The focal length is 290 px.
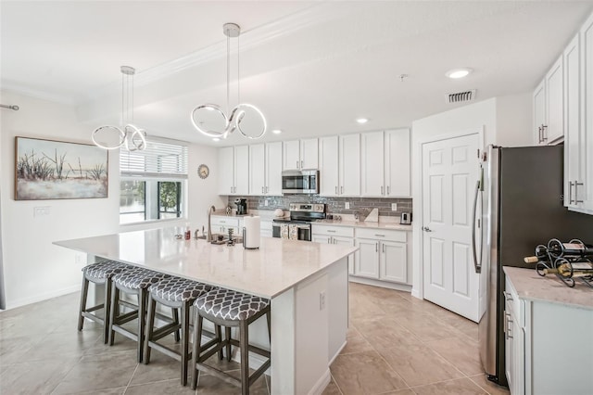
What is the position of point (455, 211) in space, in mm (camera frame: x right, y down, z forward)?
(1780, 161, 3232)

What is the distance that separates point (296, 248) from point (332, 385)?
1037 millimetres

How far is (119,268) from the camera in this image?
2701 millimetres

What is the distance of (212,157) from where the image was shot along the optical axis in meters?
6.02

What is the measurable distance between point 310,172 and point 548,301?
3.67 metres

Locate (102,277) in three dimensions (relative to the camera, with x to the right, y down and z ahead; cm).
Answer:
(-176, 73, 262)

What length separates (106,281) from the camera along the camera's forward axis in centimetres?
259

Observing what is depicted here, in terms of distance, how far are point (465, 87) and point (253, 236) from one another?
7.50ft

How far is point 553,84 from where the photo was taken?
210 cm

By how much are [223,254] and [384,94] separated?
2073 mm

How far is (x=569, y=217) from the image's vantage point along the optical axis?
1892 mm

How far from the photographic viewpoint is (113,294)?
102 inches

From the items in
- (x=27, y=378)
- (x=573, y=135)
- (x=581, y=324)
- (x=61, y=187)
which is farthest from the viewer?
(x=61, y=187)

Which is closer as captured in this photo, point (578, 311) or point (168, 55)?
point (578, 311)

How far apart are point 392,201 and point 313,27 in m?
3.22

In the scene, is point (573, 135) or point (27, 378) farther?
point (27, 378)

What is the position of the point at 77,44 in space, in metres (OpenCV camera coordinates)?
(-1.69, -1.18, 2.23)

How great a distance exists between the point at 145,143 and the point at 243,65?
126 cm

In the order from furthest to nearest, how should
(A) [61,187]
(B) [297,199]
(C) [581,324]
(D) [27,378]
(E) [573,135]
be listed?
(B) [297,199] → (A) [61,187] → (D) [27,378] → (E) [573,135] → (C) [581,324]

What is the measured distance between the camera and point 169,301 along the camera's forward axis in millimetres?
2115

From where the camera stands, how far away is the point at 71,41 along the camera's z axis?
2.19 metres

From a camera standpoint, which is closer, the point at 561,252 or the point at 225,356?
the point at 561,252

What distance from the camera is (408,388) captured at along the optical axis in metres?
2.04
